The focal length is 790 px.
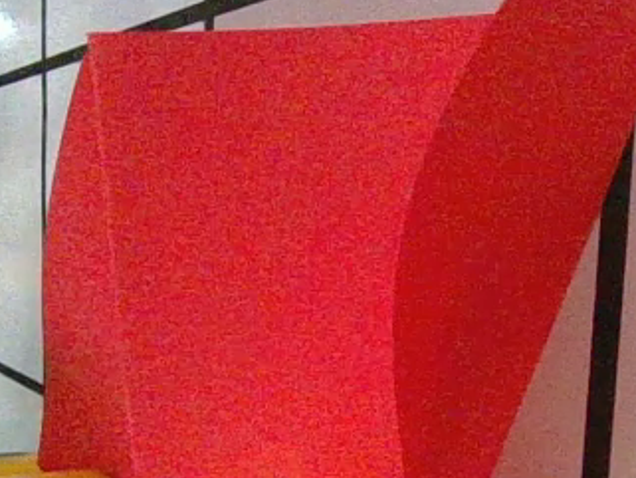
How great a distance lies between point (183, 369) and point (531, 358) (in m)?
0.056

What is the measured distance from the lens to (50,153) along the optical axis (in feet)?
0.813

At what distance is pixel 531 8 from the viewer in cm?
7.9

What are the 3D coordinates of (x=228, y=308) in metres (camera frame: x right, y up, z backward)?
(-0.014, -0.011, -0.124)

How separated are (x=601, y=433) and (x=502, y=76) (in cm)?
4.6

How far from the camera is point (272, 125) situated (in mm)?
122

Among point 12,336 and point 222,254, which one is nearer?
point 222,254

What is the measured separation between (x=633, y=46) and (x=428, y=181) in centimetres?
2.8

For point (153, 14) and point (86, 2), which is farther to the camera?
point (86, 2)

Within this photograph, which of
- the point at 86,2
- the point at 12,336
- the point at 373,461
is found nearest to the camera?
the point at 373,461

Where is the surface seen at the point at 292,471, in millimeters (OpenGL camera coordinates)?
(-4, -36, -118)

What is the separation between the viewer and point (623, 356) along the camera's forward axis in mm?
91

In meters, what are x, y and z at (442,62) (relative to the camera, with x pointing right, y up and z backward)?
(0.018, 0.025, -0.111)

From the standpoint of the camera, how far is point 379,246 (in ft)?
0.376

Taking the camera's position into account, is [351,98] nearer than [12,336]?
Yes

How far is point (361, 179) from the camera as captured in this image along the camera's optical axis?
0.116m

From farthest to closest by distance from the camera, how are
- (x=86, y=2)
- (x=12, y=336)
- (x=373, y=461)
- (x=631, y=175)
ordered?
(x=12, y=336) → (x=86, y=2) → (x=373, y=461) → (x=631, y=175)

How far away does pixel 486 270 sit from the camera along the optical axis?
3.49 inches

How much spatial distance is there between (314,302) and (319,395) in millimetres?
14

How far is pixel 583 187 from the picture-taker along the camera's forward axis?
0.090m

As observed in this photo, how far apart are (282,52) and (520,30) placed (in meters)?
0.050

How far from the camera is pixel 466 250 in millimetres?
86

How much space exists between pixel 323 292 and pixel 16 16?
19.8 cm
